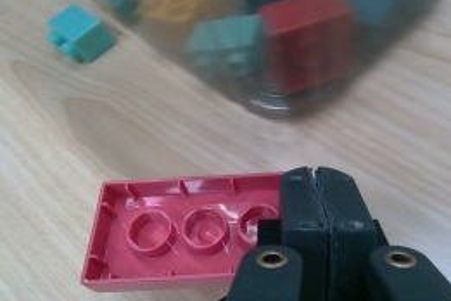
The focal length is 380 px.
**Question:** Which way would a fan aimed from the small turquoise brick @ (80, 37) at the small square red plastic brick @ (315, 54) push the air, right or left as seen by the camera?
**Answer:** Right.

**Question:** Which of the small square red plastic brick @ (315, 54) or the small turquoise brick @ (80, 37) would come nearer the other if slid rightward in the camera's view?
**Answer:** The small turquoise brick.

